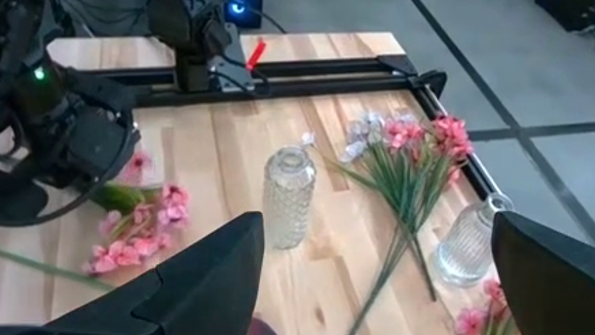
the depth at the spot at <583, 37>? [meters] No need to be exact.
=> Approx. 2.84 meters
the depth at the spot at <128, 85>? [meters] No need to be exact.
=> Approx. 0.70 meters
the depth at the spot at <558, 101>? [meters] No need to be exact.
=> Approx. 2.29 meters
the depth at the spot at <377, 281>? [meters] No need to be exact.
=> Approx. 0.52 meters
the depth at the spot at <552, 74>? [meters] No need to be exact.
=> Approx. 2.47 meters
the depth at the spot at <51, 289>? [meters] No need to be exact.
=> Approx. 0.48 meters
